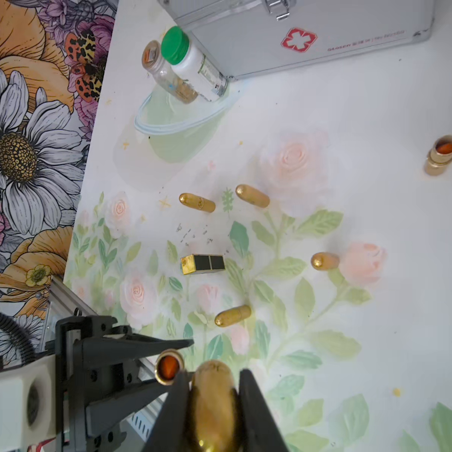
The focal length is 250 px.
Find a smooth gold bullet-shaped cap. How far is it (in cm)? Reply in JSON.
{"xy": [213, 407], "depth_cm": 7.4}
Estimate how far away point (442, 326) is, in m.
0.250
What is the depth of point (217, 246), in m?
0.410
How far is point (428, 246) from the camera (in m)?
0.260
